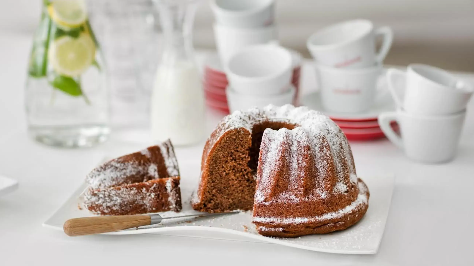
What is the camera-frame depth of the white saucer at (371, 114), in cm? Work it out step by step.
Opposite edges: (301, 104), (394, 105)
True span across the line of sight ≈ 11.8 cm
Apparent span = √((394 - 301)² + (105 - 104)²) = 93 px
Focal length ≈ 1100 px
Depth = focal length × true span / apparent span = 1100 × 11.8 / 93 = 139.6 cm
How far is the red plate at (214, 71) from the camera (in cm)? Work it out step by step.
Opposite edges: (203, 72), (225, 73)
True span across the line of sight ≈ 2.9 cm
Apparent span = √((225 - 203)² + (73 - 72)²) = 22 px
Depth = focal length × true span / apparent span = 1100 × 2.9 / 22 = 145.0 cm
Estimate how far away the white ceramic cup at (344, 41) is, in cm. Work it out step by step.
Opposite edges: (306, 42), (392, 42)
True span across the line of sight ≈ 10.5 cm
Apparent span = 392 - 306 = 86 px
Depth = focal length × true span / apparent span = 1100 × 10.5 / 86 = 134.3 cm
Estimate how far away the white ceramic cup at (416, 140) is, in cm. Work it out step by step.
Opposite edges: (377, 121), (464, 121)
True span across the line of sight ≈ 10.0 cm
Apparent span = 464 - 377 = 87 px
Depth = focal length × true span / apparent span = 1100 × 10.0 / 87 = 126.4 cm
